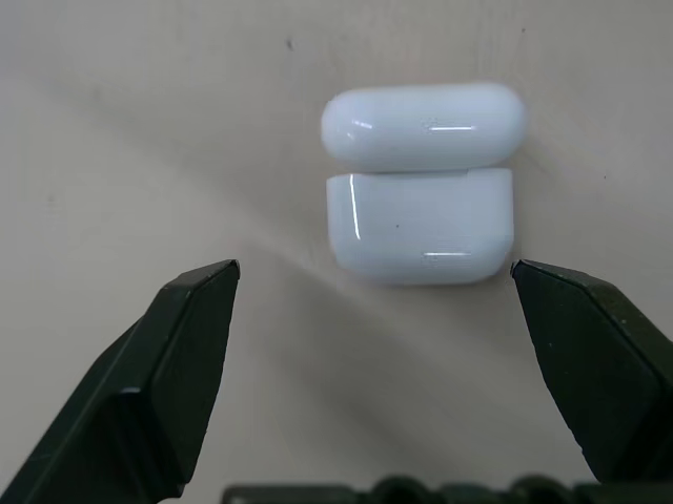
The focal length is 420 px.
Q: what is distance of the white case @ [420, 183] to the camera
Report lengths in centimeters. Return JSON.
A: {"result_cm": 10.0}
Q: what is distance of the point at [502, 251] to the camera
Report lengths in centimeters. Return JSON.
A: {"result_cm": 9.9}
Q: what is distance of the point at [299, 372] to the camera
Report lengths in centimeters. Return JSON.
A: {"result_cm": 11.2}
